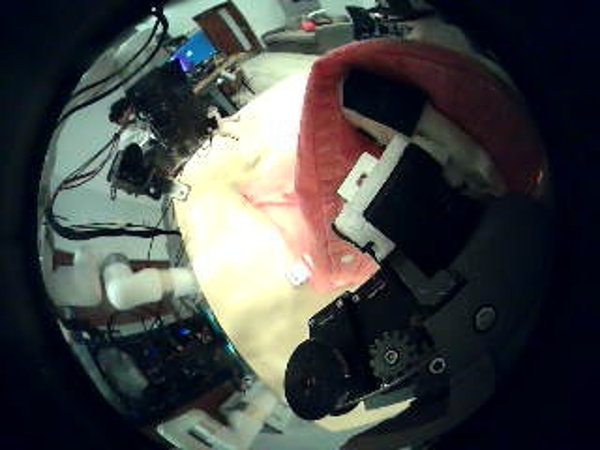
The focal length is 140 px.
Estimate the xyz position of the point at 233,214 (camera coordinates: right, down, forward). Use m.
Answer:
(-0.166, -0.018, 0.361)

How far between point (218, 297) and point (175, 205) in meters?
0.41

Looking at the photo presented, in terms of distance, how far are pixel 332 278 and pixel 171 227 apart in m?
2.08

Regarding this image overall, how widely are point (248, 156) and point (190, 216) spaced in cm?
28.6

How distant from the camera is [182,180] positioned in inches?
18.66

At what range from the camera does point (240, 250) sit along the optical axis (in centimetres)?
33.7

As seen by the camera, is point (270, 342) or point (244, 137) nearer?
point (270, 342)

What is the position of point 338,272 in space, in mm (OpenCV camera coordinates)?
(83, 99, 257)

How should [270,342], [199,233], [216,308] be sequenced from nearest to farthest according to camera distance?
[270,342]
[216,308]
[199,233]

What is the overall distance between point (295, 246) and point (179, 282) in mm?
366

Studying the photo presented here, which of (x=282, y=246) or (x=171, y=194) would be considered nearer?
(x=171, y=194)

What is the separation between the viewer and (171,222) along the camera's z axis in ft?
4.89

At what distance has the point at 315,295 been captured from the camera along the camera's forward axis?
0.887ft

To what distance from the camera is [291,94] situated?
390mm

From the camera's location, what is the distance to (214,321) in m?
0.38

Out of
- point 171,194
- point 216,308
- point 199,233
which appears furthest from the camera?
point 199,233

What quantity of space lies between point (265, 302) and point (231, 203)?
0.27 m

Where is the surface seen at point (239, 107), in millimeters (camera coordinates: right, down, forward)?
(-828, -1676, 1635)

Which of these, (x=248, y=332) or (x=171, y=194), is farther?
(x=248, y=332)

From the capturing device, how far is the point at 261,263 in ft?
1.04

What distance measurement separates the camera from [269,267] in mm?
309

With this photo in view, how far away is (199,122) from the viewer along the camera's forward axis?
6.56 inches

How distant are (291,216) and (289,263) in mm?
101
